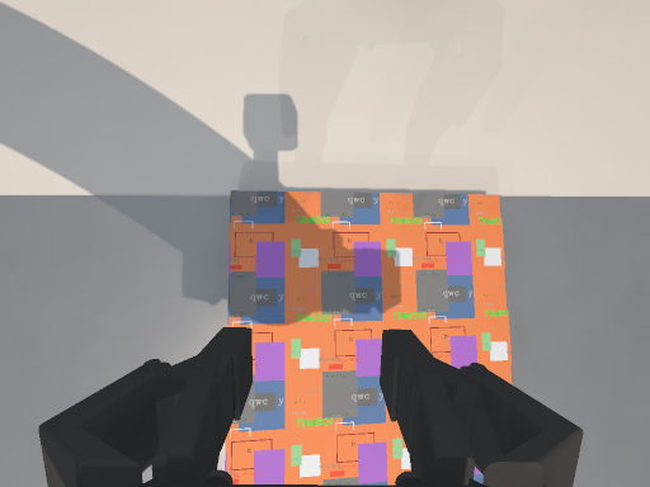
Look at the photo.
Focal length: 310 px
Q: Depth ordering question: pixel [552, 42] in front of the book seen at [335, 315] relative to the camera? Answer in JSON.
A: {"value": false}
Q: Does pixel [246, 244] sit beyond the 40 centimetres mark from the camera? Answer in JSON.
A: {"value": false}
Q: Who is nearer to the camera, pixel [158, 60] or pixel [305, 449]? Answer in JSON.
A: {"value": "pixel [305, 449]"}
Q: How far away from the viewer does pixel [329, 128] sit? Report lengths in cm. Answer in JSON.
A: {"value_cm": 20.2}
